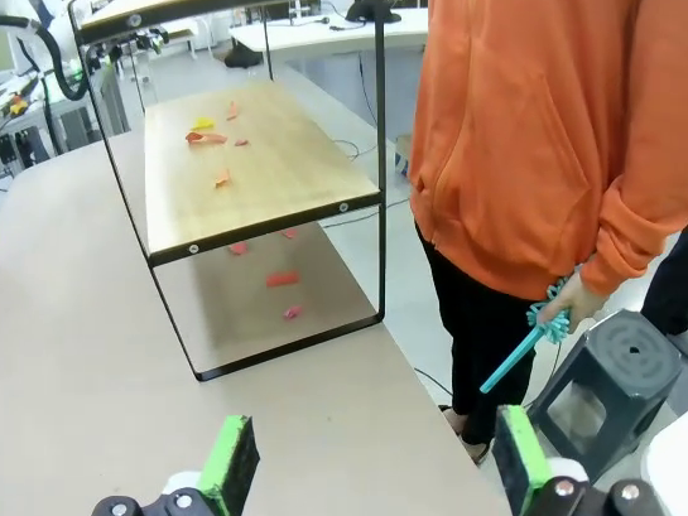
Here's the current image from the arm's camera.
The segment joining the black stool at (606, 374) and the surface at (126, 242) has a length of 102 cm.
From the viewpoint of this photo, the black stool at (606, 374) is 91 cm away.
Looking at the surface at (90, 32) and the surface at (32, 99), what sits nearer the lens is the surface at (90, 32).
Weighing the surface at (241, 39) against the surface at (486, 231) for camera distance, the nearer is the surface at (486, 231).
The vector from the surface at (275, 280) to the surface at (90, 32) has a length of 37 cm.
